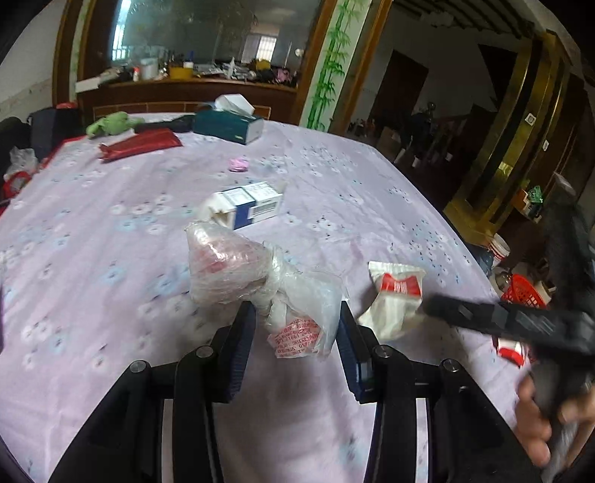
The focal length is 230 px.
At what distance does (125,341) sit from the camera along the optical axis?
13.3cm

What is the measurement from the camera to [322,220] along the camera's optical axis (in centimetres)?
31.6

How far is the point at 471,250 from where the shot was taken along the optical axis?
1.71m

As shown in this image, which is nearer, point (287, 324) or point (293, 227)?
point (287, 324)

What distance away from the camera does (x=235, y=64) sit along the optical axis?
803 mm

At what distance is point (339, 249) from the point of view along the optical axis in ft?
0.91

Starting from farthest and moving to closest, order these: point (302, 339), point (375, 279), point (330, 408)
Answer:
point (375, 279), point (330, 408), point (302, 339)

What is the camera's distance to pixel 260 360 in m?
0.16

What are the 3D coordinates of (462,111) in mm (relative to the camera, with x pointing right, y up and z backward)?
(3223, 2574, -3149)

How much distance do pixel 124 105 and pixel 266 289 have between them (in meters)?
1.21

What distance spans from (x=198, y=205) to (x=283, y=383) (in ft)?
0.75

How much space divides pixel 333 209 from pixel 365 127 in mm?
4421

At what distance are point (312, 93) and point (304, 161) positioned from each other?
0.86 meters

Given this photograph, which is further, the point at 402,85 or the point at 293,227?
the point at 402,85

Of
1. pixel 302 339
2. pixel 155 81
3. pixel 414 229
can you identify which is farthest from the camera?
pixel 155 81

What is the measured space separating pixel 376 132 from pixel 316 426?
4.70 metres

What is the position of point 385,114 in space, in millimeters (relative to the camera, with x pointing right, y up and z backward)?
(1789, 2574, -3951)

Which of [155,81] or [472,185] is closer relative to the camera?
[155,81]

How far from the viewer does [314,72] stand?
961 mm

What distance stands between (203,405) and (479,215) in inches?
88.29

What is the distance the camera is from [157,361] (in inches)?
5.19

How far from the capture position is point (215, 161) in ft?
1.22

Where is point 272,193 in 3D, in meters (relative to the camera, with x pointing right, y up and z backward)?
(-0.029, 0.058, -0.273)
